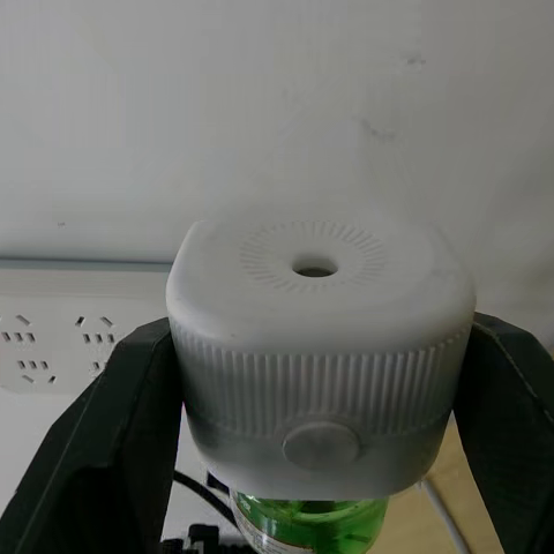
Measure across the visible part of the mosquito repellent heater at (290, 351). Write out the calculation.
Physical size ≈ 5.0 cm
Edge pixels: (177, 351), (464, 351)
Size in pixels = 464 - 177 = 287 px
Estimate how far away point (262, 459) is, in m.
0.081
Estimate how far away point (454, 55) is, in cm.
15.2
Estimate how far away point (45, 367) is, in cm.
26.6
